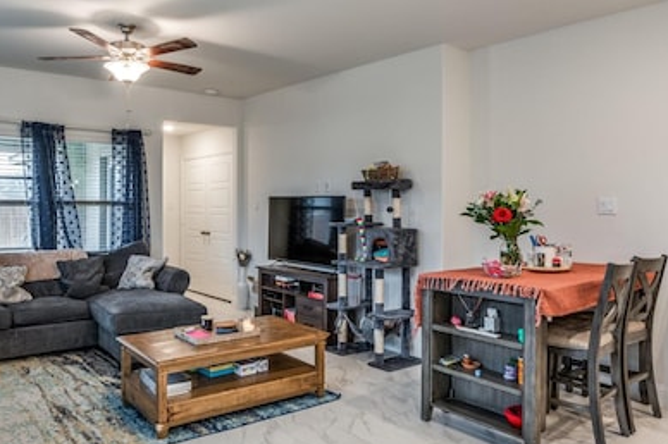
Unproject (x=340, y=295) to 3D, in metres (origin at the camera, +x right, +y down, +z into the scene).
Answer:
(0.04, 0.65, 5.02)

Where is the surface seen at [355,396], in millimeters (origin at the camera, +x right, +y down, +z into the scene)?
(134, 1188, 3859)

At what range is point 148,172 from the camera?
6.28 m

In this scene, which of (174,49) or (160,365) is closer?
(160,365)

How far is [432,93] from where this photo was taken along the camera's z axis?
4.82 metres

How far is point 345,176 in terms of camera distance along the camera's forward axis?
5654 mm

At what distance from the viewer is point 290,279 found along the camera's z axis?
5.58m

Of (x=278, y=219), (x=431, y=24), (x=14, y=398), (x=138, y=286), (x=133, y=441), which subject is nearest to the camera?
(x=133, y=441)

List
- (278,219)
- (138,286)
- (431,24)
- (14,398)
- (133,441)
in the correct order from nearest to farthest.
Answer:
(133,441) < (14,398) < (431,24) < (138,286) < (278,219)

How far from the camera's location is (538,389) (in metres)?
2.97

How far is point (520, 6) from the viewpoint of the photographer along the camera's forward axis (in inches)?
154

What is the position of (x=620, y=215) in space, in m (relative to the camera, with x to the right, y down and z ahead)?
(1.95, -0.04, 4.12)

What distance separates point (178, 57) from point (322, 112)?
62.8 inches

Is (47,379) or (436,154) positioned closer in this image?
(47,379)

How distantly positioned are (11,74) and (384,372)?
14.9 feet

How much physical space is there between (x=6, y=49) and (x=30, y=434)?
10.9ft

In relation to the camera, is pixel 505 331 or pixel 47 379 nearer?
pixel 505 331

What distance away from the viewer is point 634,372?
12.0ft

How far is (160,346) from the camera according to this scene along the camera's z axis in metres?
3.32

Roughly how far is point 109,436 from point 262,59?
3448 millimetres

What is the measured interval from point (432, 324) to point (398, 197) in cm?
171

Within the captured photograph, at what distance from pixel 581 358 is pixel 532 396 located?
42 centimetres

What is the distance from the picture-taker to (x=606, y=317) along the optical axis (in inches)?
125
